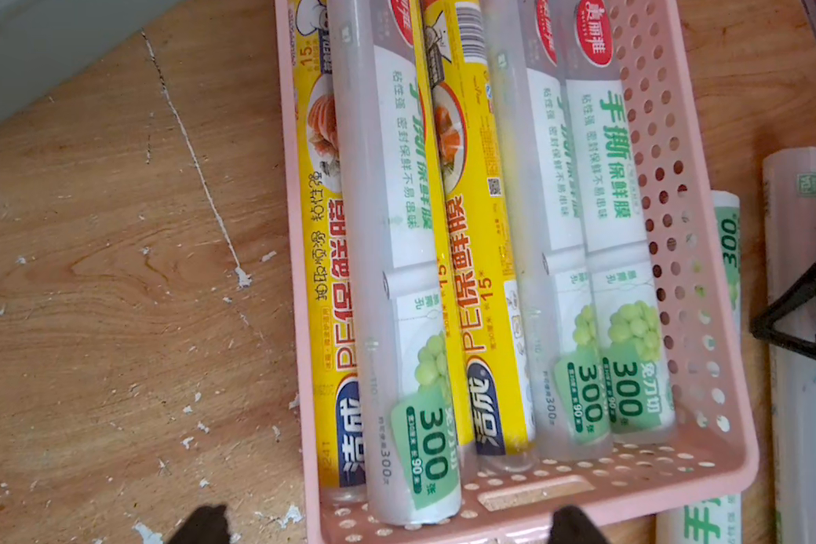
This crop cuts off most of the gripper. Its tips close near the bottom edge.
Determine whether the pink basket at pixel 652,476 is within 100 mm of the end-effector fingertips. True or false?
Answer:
False
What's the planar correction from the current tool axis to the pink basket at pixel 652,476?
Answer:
150 mm right, 156 mm down
